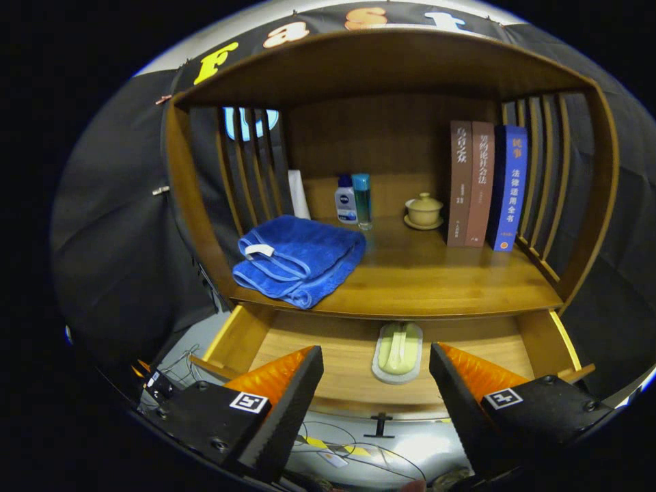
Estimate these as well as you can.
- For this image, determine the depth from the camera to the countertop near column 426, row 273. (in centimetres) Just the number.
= 32.0
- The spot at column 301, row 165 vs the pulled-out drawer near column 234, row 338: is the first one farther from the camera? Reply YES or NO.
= YES
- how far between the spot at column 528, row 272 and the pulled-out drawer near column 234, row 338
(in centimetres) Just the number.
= 49.7
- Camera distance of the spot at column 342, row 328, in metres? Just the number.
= 0.384
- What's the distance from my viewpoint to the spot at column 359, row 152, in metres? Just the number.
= 0.483
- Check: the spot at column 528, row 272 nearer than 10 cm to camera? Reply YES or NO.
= NO
